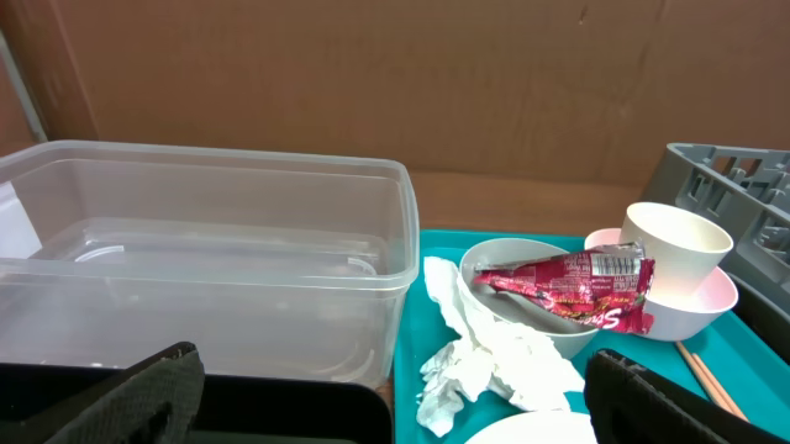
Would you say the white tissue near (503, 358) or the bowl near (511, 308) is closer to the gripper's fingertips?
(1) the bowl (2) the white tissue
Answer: 2
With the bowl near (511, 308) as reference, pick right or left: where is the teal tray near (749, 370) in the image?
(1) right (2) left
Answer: 1
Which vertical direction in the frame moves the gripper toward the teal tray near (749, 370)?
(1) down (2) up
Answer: 1
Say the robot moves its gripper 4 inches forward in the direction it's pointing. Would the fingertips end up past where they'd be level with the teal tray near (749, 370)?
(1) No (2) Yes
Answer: 1
